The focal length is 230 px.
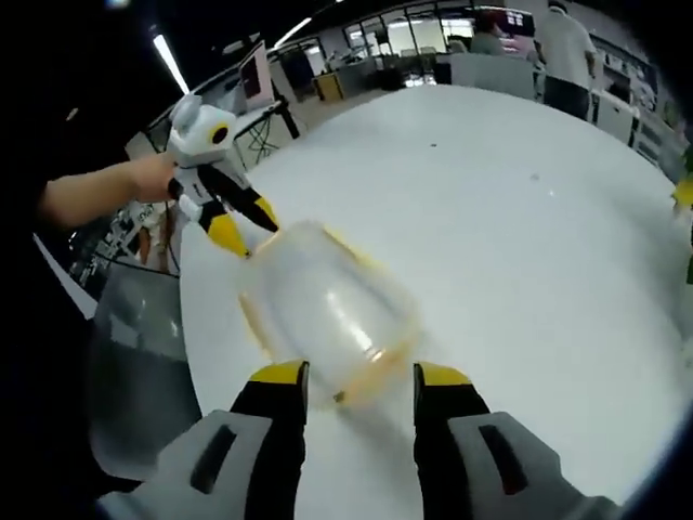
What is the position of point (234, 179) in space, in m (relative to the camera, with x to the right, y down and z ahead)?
(-0.150, -0.107, 0.246)

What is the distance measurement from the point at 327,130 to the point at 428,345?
0.693 meters

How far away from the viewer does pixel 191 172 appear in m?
0.195

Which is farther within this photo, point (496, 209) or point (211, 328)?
point (211, 328)

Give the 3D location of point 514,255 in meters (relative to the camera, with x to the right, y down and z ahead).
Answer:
(0.182, -0.011, 0.217)

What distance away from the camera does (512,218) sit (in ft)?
0.808

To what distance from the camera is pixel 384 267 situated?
0.265 m

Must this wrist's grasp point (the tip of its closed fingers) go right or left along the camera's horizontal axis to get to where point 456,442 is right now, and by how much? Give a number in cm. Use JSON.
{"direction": "right", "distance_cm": 1.9}

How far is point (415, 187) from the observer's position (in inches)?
13.17

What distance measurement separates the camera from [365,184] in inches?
14.90

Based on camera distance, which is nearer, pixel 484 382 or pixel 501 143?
pixel 484 382

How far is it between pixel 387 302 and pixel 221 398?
24.3 cm

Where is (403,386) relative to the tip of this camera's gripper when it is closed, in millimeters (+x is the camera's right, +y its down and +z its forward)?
(32, 53, 54)

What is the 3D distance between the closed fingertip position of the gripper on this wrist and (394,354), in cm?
8.3

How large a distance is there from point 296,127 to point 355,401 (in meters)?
0.953

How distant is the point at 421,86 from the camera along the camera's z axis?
2.599 feet

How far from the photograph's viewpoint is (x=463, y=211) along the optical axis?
0.277 metres

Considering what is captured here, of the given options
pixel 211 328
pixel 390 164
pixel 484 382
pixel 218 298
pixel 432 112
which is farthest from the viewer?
pixel 432 112

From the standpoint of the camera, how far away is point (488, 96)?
1.810 feet

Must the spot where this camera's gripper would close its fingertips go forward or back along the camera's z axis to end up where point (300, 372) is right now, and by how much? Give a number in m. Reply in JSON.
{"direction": "back", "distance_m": 0.032}

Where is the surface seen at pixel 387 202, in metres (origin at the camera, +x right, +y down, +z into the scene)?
(0.048, -0.094, 0.334)

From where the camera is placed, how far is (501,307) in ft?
0.628

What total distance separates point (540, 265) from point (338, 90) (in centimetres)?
505.8

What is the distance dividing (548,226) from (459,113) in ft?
1.504

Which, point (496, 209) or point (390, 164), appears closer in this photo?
point (496, 209)

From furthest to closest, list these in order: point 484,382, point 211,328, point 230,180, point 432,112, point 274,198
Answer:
1. point 432,112
2. point 274,198
3. point 211,328
4. point 230,180
5. point 484,382

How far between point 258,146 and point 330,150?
61.9 cm
